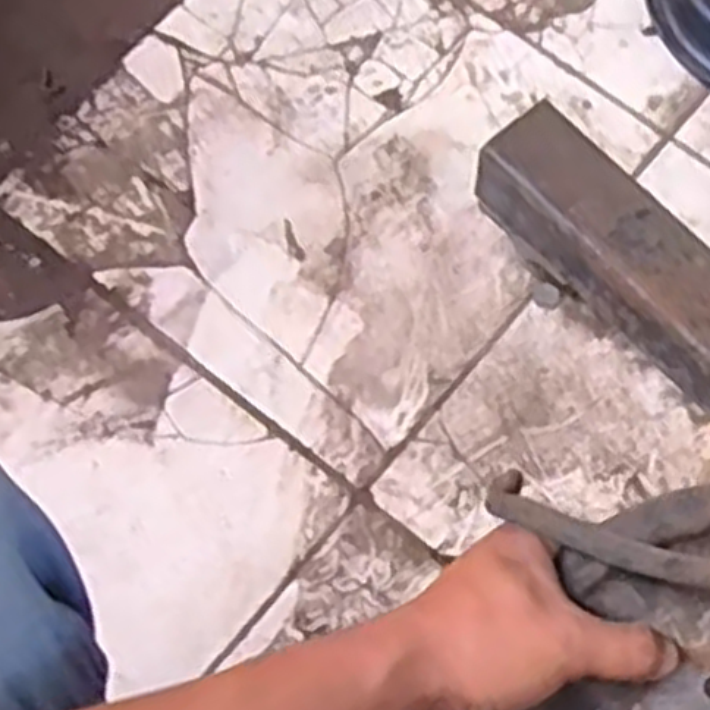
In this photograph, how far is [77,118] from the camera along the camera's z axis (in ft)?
3.042

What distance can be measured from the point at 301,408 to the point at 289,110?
266 millimetres

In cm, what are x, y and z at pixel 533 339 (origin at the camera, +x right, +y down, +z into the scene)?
(14.0, -1.2, 83.3)

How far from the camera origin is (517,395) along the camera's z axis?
2.680ft

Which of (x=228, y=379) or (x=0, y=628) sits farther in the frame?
(x=228, y=379)

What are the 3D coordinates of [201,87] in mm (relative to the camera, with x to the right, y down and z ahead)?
(-125, -222, 932)

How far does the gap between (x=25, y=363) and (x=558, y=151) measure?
430 millimetres

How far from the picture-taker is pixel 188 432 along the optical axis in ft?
2.682

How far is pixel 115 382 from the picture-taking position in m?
0.837

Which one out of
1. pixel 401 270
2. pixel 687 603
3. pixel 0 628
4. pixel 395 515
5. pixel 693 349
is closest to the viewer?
pixel 0 628

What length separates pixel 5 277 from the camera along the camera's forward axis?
34.55 inches

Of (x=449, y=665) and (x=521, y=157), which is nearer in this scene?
(x=449, y=665)

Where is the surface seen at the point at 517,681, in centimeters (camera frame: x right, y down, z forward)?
(6.4, 12.8, 41.0)

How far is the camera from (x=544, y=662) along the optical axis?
0.409m

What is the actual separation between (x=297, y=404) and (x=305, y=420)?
0.014 metres

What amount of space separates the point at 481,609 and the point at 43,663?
0.165 metres

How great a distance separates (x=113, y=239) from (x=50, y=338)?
0.308ft

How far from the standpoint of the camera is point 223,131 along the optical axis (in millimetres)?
919

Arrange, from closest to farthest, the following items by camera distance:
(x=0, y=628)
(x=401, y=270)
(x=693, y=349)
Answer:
(x=0, y=628), (x=693, y=349), (x=401, y=270)

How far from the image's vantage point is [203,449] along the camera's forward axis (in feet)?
2.660

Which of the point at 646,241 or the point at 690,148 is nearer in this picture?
the point at 646,241

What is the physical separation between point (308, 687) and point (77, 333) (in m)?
0.519

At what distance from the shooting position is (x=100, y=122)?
0.928m
